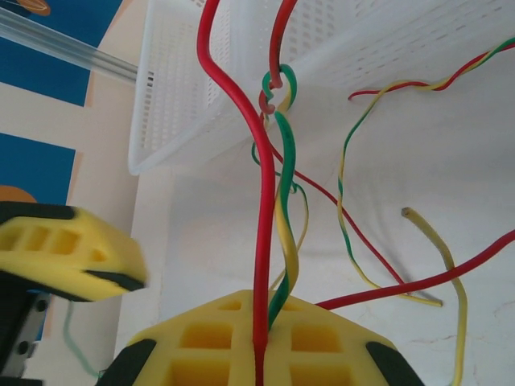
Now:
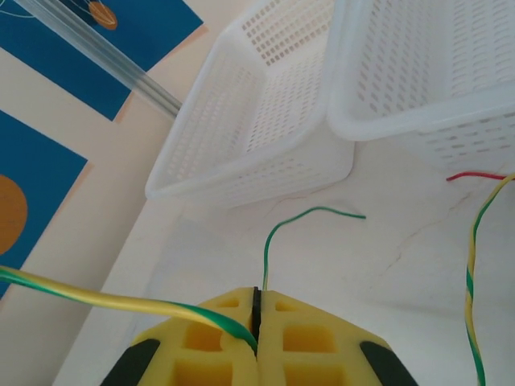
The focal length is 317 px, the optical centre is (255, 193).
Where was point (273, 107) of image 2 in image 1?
[220, 56]
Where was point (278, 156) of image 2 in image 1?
[214, 118]
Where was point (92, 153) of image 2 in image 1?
[77, 143]
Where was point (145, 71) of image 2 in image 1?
[96, 48]
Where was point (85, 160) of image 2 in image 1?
[73, 150]
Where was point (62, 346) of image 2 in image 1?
[113, 307]
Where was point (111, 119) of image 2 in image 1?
[82, 105]
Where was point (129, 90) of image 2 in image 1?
[88, 71]
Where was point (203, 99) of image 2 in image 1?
[153, 68]
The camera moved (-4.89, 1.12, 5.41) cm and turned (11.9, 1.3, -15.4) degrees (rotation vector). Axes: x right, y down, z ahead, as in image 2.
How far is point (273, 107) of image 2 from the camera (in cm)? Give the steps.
Same point in image 1: (220, 56)
Lens distortion: small
Without the rotation = (220, 56) rotated by (-11.9, -1.3, 15.4) degrees = (242, 123)
Parallax in x = 242 - 273 = -31 px
Pixels from centre = 242 - 255 = -13 px
Depth = (focal length * move right - pixels from centre * move ahead) / parallax = (317 * (-4.89) - (-13) * 5.41) / (-31) = (-1550.13 - (-70.33)) / (-31) = -1479.8 / (-31) = 47.7 cm
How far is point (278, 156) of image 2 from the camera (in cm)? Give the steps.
Same point in image 1: (214, 118)
Lens distortion: small
Without the rotation = (214, 118) rotated by (-11.9, -1.3, 15.4) degrees = (220, 175)
Parallax in x = 220 - 278 = -58 px
Pixels from centre = 220 - 255 = -35 px
Depth = (focal length * move right - pixels from centre * move ahead) / parallax = (317 * (-4.89) - (-35) * 5.41) / (-58) = (-1550.13 - (-189.35)) / (-58) = -1360.78 / (-58) = 23.5 cm
